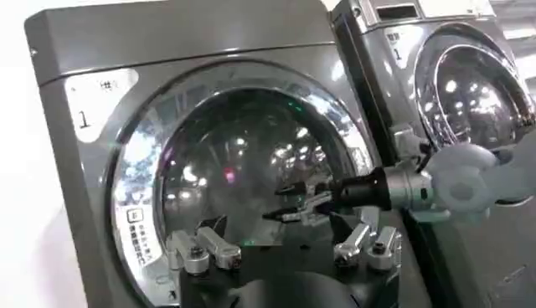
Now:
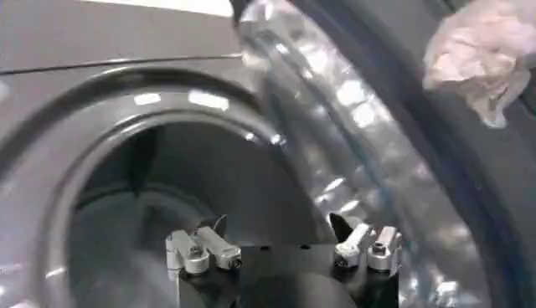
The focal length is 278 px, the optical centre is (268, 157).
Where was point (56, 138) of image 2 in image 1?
[156, 118]
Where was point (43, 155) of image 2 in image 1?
[148, 129]
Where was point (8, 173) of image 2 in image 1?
[129, 139]
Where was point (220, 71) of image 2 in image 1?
[289, 60]
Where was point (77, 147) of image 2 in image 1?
[167, 126]
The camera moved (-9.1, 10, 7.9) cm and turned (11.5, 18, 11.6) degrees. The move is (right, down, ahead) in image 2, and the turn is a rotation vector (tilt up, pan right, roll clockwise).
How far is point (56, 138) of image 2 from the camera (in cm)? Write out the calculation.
Match in image 1: (156, 118)
Lens distortion: small
Corrected for the turn = (156, 118) rotated by (-11.5, -18, -11.6) degrees = (34, 210)
Shift in y = 210 − 138 = 72 px
Pixels from centre = 210 − 157 = 53 px
Depth = (focal length × move down − pixels from centre × move ahead) ÷ shift = (278 × 10 − 53 × 7.9) ÷ 72 = (2780 − 418.7) ÷ 72 = 2361.3 ÷ 72 = 32.8 cm
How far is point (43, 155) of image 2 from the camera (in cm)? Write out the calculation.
Match in image 1: (148, 129)
Lens distortion: small
Corrected for the turn = (148, 129) rotated by (-11.5, -18, -11.6) degrees = (24, 226)
Shift in y = 226 − 155 = 71 px
Pixels from centre = 226 − 157 = 69 px
Depth = (focal length × move down − pixels from centre × move ahead) ÷ shift = (278 × 10 − 69 × 7.9) ÷ 71 = (2780 − 545.1) ÷ 71 = 2234.9 ÷ 71 = 31.5 cm
